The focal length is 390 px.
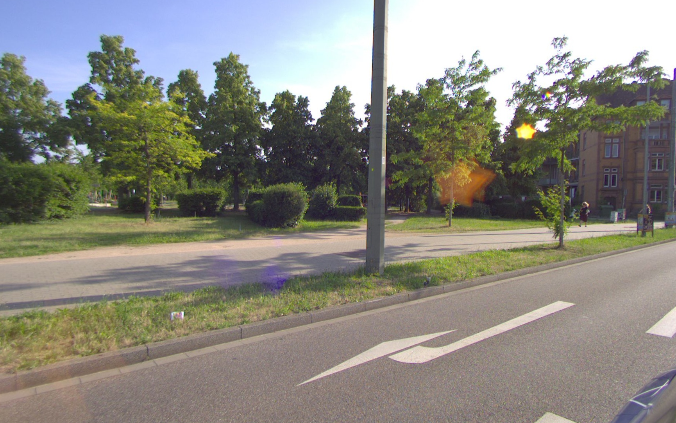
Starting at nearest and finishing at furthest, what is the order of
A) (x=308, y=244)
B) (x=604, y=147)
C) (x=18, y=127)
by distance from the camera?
(x=308, y=244)
(x=18, y=127)
(x=604, y=147)

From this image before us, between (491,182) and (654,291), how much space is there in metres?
33.9

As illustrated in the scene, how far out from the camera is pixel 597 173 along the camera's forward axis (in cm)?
5180

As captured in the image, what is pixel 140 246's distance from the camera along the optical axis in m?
10.6

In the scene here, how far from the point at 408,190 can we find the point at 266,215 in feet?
113

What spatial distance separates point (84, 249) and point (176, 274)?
4428mm

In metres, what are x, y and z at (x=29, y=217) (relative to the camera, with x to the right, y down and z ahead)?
(-13.37, 0.25, 16.51)

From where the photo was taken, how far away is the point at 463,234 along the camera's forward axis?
16610 millimetres

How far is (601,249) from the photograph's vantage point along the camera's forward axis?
1326 centimetres

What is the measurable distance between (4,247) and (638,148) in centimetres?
6062

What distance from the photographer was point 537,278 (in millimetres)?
8427

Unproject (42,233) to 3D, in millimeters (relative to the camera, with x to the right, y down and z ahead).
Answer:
(-9601, 695, 12396)

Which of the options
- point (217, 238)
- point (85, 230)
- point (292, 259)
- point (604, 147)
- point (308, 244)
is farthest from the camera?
point (604, 147)

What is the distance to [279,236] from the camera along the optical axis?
14.3m

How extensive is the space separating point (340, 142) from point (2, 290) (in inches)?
1193

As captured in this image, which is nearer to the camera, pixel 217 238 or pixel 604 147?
pixel 217 238

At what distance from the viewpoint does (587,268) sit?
1001cm

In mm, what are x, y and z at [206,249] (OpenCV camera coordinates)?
(-3588, 981, 10493)

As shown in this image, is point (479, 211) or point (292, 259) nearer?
point (292, 259)

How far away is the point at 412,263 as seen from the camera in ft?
29.1

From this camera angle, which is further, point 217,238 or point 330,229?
point 330,229

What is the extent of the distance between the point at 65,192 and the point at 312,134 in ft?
64.4

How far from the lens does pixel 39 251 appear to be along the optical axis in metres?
9.14
